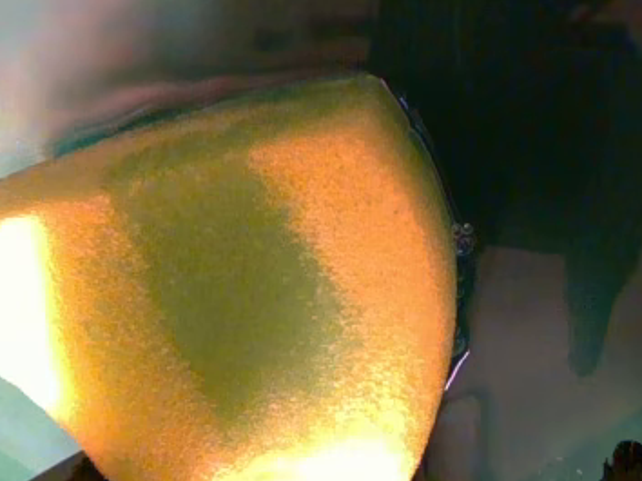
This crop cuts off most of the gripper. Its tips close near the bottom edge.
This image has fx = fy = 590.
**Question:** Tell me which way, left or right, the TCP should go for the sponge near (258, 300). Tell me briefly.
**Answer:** Pretty sure it's left.

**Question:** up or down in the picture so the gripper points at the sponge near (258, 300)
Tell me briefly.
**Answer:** That's a move up.

